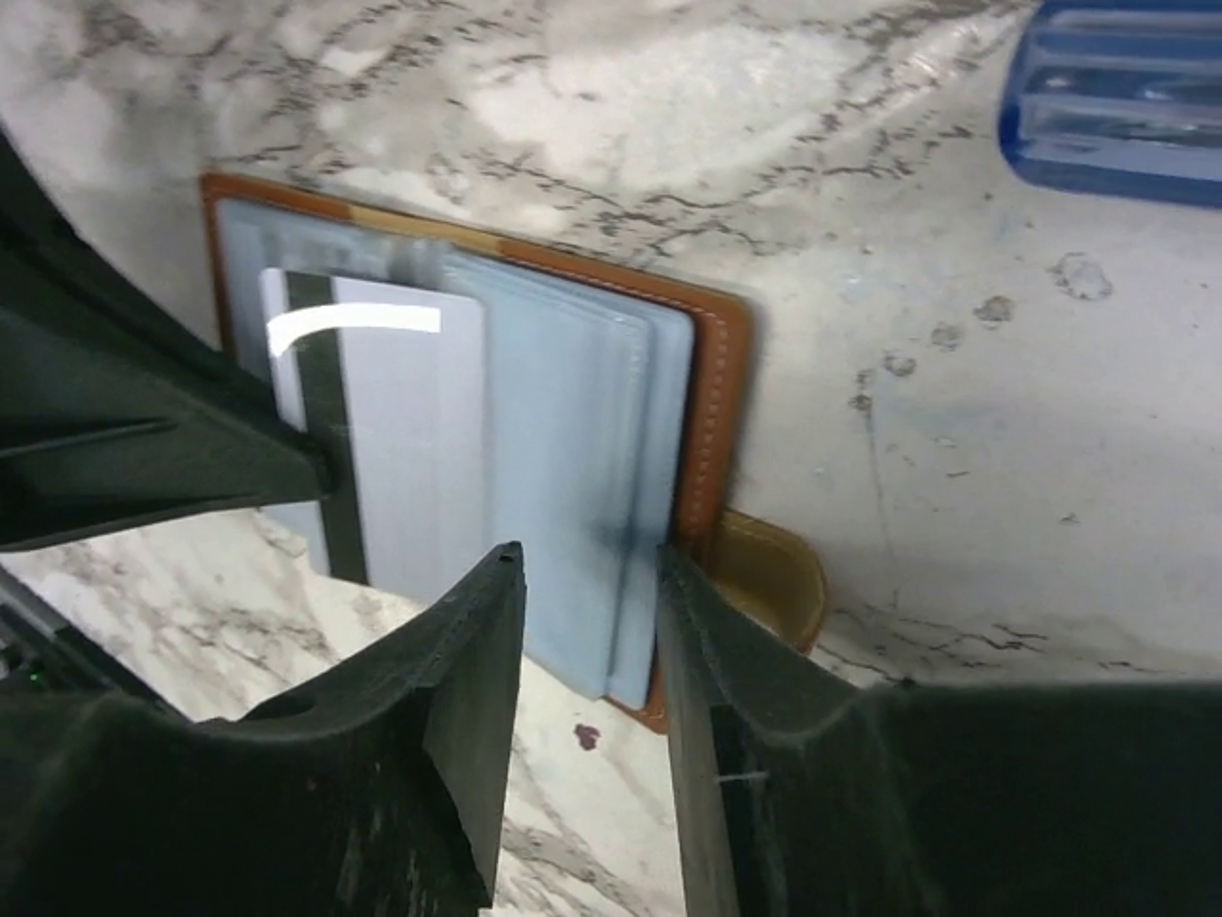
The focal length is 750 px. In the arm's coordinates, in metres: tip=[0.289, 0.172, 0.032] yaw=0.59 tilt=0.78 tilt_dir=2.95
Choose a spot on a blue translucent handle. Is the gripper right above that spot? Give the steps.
Blue translucent handle: at (1114, 86)
Where the gripper would land: (623, 539)
Gap right in the picture ~ 0.075 m
Gap up in the picture ~ 0.080 m
Picture right, in the arm's axes = (cos(yaw), sin(yaw)) = (cos(0.59), sin(0.59)) = (0.831, 0.556)
Picture up, in the arm's axes = (-sin(yaw), cos(yaw)) = (-0.556, 0.831)
Move = gap right * picture right + gap up * picture up = 0.075 * (0.831, 0.556) + 0.080 * (-0.556, 0.831) = (0.018, 0.108) m
Goal = tip + move = (0.289, 0.172) + (0.018, 0.108) = (0.307, 0.280) m
Distance to move = sqrt(0.018**2 + 0.108**2) = 0.109 m
Lined up (within 0.02 m)? 0.109 >= 0.02, so no
